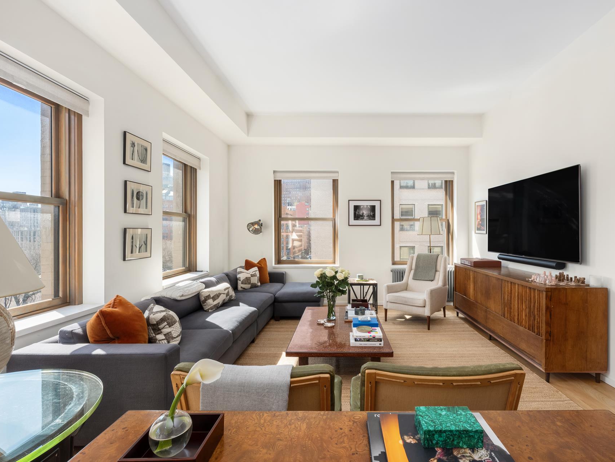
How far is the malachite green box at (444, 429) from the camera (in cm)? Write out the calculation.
Edges: (416, 428), (482, 428)
Real size ≈ 20.7 cm
Size in pixels = 482 − 416 = 66 px
Focal length ≈ 290 px
Distance from the camera = focal length × real size ÷ size in pixels = 290 × 20.7 ÷ 66 = 91.0 cm
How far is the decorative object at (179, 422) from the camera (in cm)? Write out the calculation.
Edges: (207, 358), (158, 456)
Real size ≈ 31.1 cm
Size in pixels = √((207 − 158)² + (456 − 358)²) = 110 px
Distance from the camera = focal length × real size ÷ size in pixels = 290 × 31.1 ÷ 110 = 82.0 cm
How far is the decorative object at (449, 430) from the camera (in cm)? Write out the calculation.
Edges: (415, 427), (482, 427)
Real size ≈ 20.6 cm
Size in pixels = 482 − 415 = 67 px
Distance from the camera = focal length × real size ÷ size in pixels = 290 × 20.6 ÷ 67 = 89.2 cm
